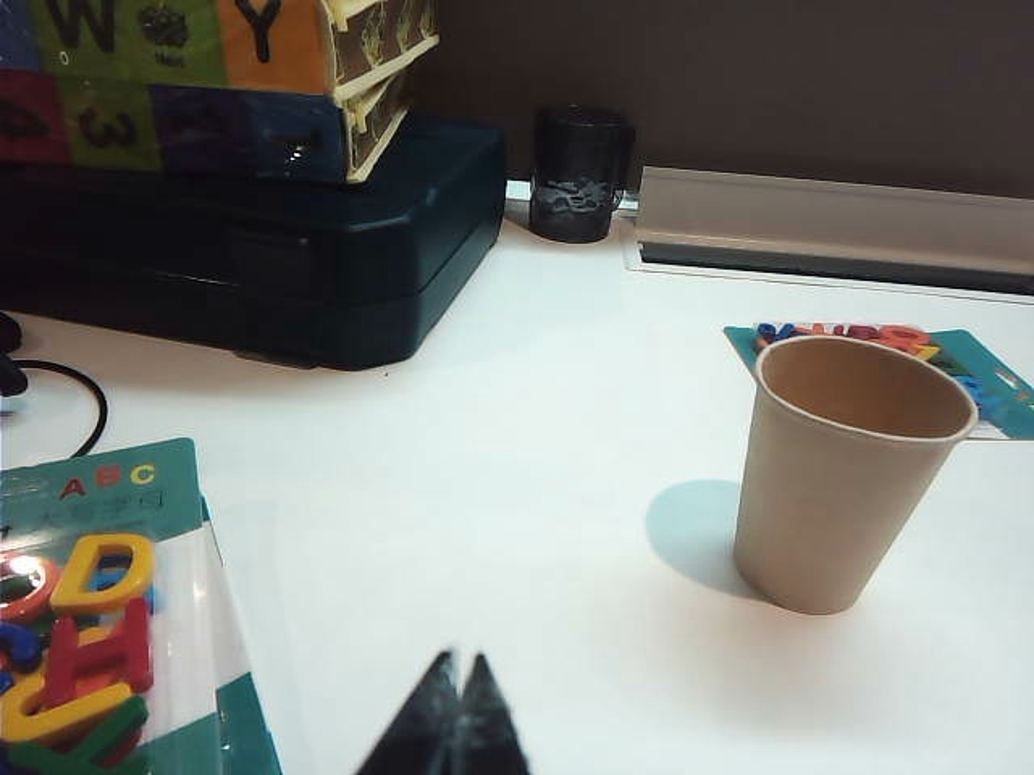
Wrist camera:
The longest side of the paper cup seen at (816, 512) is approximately 0.109 metres.
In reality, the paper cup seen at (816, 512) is 0.064 metres wide.
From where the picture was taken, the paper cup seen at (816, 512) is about 0.267 metres away.
